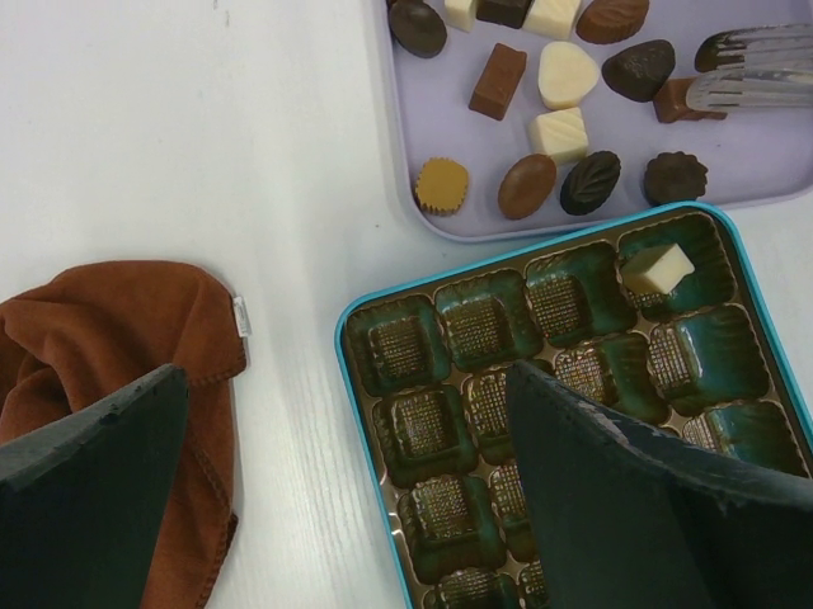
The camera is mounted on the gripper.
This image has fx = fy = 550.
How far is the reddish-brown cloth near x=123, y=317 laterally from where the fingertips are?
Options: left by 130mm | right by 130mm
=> left by 130mm
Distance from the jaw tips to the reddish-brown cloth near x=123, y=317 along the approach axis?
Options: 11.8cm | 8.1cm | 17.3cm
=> 11.8cm
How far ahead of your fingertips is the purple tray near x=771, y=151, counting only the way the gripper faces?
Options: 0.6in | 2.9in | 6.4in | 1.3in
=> 6.4in
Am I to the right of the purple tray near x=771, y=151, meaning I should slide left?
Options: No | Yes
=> No
